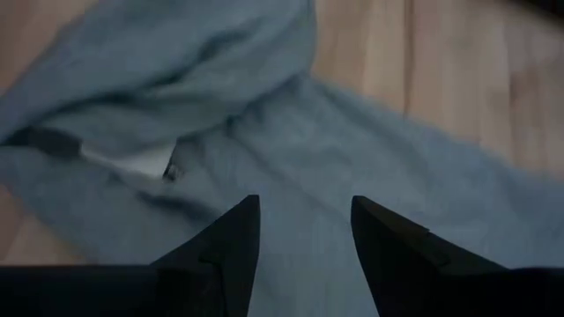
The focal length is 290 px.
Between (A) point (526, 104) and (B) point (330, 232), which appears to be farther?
(A) point (526, 104)

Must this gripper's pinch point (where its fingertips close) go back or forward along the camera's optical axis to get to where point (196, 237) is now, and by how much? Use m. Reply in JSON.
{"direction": "back", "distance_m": 0.038}

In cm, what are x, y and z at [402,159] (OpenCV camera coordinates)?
(10.6, -0.1, 25.5)

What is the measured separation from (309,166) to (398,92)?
12.6cm

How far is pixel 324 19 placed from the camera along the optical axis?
277 mm

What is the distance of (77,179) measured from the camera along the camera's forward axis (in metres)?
0.179

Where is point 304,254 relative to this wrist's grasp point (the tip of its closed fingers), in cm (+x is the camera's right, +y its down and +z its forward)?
(0.5, 4.9, 9.9)

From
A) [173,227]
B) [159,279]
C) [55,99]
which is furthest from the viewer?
[173,227]

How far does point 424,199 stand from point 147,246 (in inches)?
8.78

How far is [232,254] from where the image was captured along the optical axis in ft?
0.218

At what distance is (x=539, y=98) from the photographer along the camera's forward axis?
336 millimetres

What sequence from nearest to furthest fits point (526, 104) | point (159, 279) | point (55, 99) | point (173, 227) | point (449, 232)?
point (159, 279)
point (55, 99)
point (173, 227)
point (449, 232)
point (526, 104)

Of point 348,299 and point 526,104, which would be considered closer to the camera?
point 348,299

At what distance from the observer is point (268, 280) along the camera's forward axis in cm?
19.7

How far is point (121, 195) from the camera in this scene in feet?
0.608

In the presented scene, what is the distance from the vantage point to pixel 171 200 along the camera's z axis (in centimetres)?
19.2

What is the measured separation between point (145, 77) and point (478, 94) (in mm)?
325

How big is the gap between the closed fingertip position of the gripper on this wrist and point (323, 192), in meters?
0.118

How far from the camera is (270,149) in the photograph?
22.4 centimetres

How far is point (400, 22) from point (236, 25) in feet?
0.649

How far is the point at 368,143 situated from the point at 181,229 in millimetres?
167

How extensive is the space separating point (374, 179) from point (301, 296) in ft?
0.362

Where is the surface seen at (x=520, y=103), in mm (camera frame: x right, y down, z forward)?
(270, -66, 323)

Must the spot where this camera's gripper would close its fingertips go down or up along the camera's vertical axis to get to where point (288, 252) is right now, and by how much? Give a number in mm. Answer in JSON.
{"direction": "down", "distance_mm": 47}

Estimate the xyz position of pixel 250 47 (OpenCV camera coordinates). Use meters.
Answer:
(-0.024, -0.081, 0.202)

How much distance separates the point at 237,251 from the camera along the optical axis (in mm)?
72
